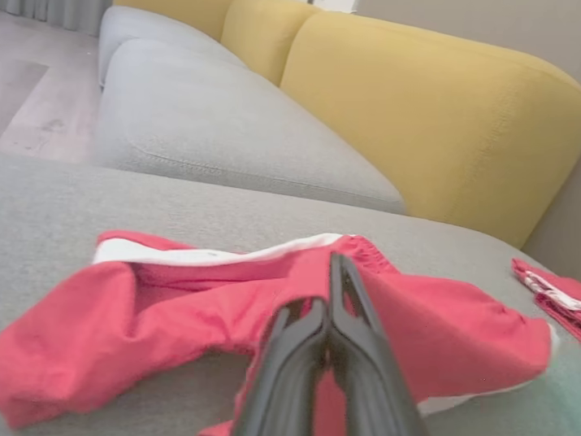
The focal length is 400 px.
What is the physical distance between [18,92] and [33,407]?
1.80 metres

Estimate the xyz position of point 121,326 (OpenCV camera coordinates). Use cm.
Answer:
(-7.1, 4.6, 17.1)

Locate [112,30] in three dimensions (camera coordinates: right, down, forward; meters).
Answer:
(-0.761, -0.805, 1.786)

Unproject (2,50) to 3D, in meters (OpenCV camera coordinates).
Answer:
(-1.399, -0.814, 2.034)

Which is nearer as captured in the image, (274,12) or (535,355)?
(535,355)

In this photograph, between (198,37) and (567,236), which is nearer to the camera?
(567,236)

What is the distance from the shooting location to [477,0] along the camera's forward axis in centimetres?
114.9

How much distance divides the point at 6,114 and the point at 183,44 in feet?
2.10

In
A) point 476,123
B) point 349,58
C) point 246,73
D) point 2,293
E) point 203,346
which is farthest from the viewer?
point 246,73

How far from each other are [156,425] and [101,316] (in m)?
0.05

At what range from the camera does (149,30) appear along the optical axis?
5.455 feet

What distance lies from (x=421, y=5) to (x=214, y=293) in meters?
1.49

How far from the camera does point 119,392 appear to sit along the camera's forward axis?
168mm

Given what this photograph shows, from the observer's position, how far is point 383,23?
1151 millimetres

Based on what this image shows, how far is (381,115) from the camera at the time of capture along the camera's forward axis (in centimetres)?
101.0

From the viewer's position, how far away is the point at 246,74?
135.0cm

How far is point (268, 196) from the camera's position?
0.46m

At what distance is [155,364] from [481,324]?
8.47 inches

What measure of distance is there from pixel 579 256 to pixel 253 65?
5.245 feet

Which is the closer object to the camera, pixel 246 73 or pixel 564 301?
pixel 564 301

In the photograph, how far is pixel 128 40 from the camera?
1518 mm

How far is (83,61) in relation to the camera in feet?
7.63

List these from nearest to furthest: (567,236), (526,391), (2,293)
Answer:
1. (2,293)
2. (526,391)
3. (567,236)
